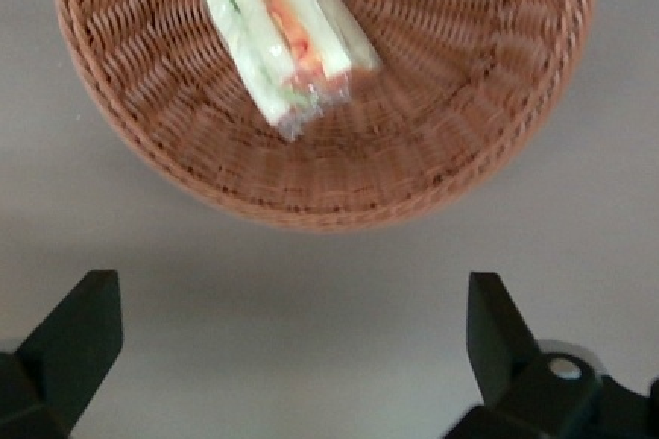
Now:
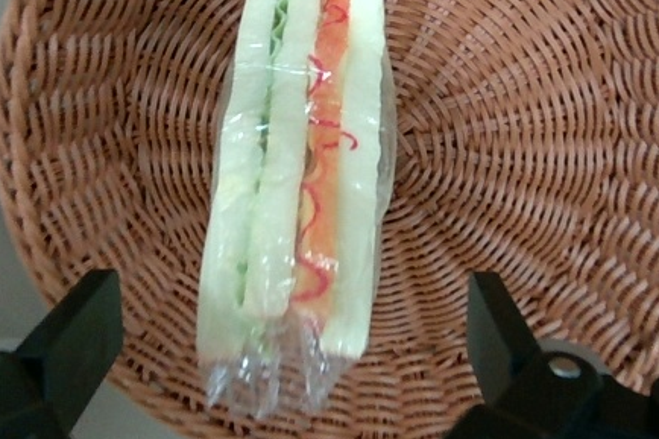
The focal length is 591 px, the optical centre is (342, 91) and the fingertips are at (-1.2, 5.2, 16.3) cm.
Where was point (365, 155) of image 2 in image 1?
out of view
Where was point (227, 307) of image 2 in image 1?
[266, 90]
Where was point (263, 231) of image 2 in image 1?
[262, 45]
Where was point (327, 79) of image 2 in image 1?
out of view
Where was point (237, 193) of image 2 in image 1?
[239, 39]
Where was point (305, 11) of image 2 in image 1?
out of view
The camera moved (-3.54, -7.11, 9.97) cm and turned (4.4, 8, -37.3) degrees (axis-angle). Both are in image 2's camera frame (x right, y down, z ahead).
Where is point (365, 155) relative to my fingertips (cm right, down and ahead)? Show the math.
In image 1: out of view, so can't triangulate
Estimated depth ≈ 17.9 cm
Right of the camera = (x − centre x) × depth / focal length = (365 − 342) × 17.9 / 591 = 0.7 cm
Down from the camera = (y − centre y) × depth / focal length = (155 − 91) × 17.9 / 591 = 1.9 cm
From the fingertips = (right, down, depth) − fingertips = (0.7, 1.9, 17.9) − (-1.2, 5.2, 16.3) = (1.9, -3.3, 1.6) cm
Would closing now pinch that exact spot? no
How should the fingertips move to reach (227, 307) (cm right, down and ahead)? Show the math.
In image 1: (266, 90)
Lens distortion: small
Without the rotation = (266, 90) rotated by (-4.4, -8, 37.3) degrees = (188, 59)
Shift in y = 59 − 307 = -248 px
Pixels from centre = 59 − 91 = -32 px
Depth = (focal length × move down − pixels from centre × move ahead) / shift = (591 × (-7.11) − (-32) × 9.97) / (-248) = (-4202.01 − (-319.04)) / (-248) = -3882.97 / (-248) = 15.7 cm
Right of the camera = (x − centre x) × depth / focal length = (227 − 342) × 15.7 / 591 = -3.1 cm
Down from the camera = (y − centre y) × depth / focal length = (307 − 91) × 15.7 / 591 = 5.7 cm
From the fingertips = (right, down, depth) − fingertips = (-3.1, 5.7, 15.7) − (-1.2, 5.2, 16.3) = (-1.9, 0.5, -0.6) cm
Would closing now pinch that exact spot? yes
